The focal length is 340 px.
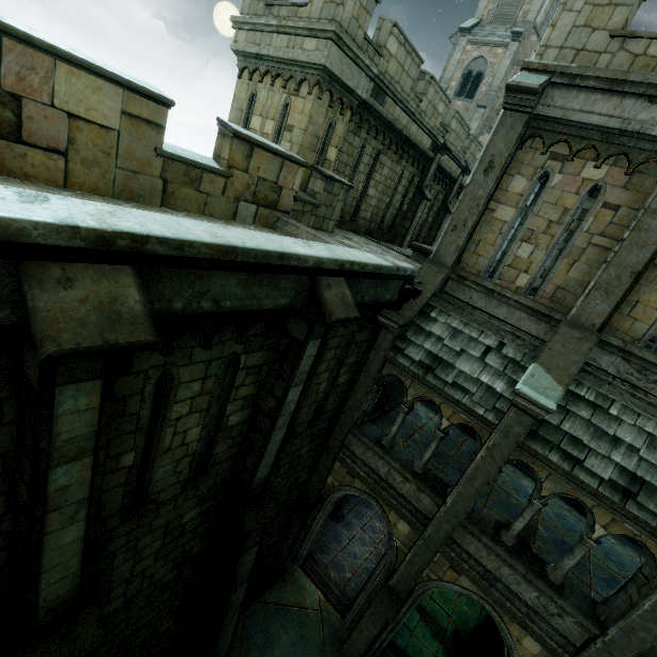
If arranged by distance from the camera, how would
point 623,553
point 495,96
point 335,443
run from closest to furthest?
point 335,443 → point 623,553 → point 495,96

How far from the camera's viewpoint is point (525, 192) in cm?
752

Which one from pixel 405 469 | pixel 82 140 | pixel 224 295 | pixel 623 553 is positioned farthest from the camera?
pixel 623 553

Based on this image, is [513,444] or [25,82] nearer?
[25,82]

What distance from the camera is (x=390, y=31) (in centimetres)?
989

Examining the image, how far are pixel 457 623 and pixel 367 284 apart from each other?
12.8m

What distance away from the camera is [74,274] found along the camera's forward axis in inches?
98.3

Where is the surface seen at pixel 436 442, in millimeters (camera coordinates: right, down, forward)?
(2544, 2701, 8100)

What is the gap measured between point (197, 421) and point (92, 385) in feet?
7.23

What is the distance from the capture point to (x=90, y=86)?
16.4ft

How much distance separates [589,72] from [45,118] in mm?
9129

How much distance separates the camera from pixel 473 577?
747cm

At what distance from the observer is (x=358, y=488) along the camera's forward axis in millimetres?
9353

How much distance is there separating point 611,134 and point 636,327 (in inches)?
146

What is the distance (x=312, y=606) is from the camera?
10.4m

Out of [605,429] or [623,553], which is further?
[623,553]

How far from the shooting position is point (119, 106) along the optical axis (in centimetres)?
536

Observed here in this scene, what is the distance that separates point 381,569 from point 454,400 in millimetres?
5466

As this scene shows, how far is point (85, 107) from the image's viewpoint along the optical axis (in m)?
5.06

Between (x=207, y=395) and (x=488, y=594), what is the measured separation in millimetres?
7432

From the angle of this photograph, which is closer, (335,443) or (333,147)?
(335,443)

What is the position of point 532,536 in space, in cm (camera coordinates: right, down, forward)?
(550, 562, 923)

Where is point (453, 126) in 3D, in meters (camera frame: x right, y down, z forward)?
(5.41, -8.74, 15.04)
